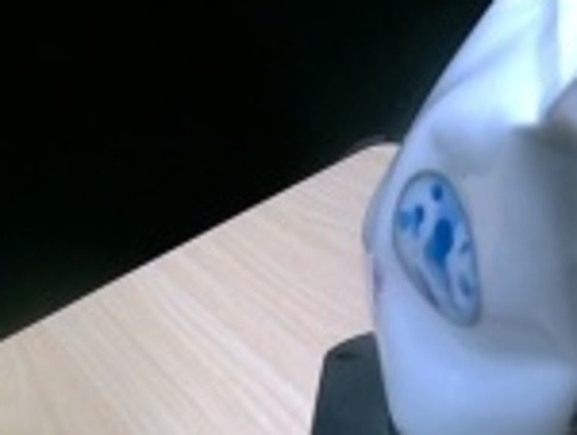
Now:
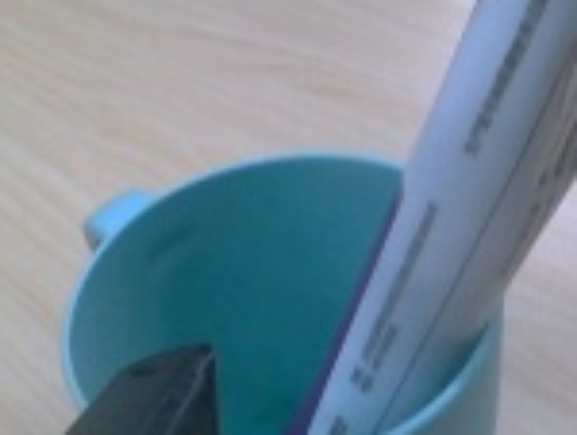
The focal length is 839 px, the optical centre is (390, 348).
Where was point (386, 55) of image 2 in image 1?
hidden
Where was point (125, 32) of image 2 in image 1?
[353, 270]
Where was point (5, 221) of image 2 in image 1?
[260, 434]
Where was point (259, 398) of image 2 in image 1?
out of view
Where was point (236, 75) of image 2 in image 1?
hidden
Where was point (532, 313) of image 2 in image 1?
out of view
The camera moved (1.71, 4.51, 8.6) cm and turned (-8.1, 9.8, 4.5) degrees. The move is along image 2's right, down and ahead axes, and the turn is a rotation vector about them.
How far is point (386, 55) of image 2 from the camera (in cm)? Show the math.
Same point in image 1: hidden, so can't triangulate
Estimated depth ≈ 40.2 cm
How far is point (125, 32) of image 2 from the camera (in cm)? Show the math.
Same point in image 1: (353, 270)
Lens distortion: small
Corrected for the turn = (353, 270) rotated by (8.1, -9.8, -4.5) degrees = (193, 154)
Parallax in y = 154 − 32 = 122 px
Pixels from centre = 154 − 348 = -194 px
Depth = (focal length × move down − pixels from centre × move ahead) / parallax = (839 × 4.51 − (-194) × 8.6) / 122 = (3783.89 − (-1668.4)) / 122 = 5452.29 / 122 = 44.7 cm
